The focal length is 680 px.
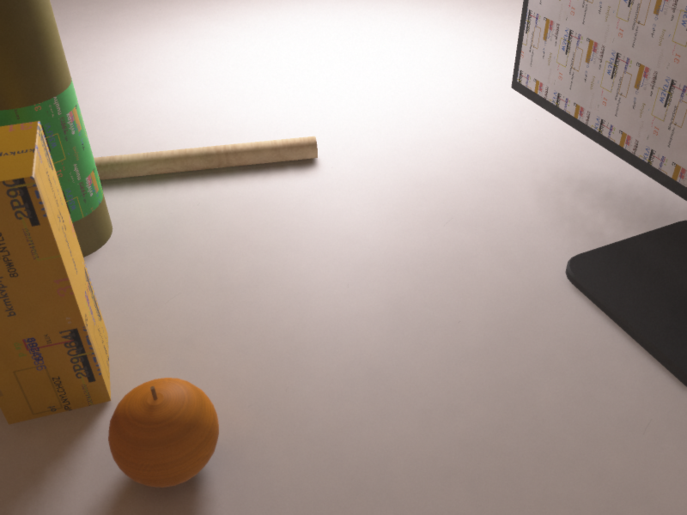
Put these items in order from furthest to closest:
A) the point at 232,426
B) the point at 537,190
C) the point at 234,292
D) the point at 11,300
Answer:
the point at 537,190, the point at 234,292, the point at 232,426, the point at 11,300

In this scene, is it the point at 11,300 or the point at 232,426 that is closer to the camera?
the point at 11,300

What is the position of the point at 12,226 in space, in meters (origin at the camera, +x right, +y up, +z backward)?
(-0.193, 0.018, -0.399)

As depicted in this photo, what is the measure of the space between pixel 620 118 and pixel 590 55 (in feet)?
0.211

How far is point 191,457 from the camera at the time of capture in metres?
0.419

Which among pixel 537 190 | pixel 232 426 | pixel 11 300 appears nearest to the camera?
pixel 11 300

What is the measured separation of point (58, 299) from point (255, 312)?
0.582 feet

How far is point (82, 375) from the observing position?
1.579 feet

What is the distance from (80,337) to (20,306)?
0.045m

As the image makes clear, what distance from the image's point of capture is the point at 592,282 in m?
0.585

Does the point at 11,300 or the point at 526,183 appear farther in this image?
the point at 526,183

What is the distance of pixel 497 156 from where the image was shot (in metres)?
0.776

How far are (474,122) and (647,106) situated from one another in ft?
0.956

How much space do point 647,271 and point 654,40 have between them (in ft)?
0.631

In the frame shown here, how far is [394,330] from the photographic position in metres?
0.557

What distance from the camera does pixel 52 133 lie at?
1.861 feet

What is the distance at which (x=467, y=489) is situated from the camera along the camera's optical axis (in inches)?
17.36

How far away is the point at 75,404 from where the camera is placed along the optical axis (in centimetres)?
49.5

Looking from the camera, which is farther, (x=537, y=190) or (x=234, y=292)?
(x=537, y=190)

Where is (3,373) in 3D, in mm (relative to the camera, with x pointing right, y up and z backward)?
(-228, -78, -460)

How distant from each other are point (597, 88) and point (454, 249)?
0.632ft

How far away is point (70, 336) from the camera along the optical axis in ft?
1.504

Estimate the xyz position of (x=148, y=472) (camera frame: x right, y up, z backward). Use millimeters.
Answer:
(-117, -130, -413)
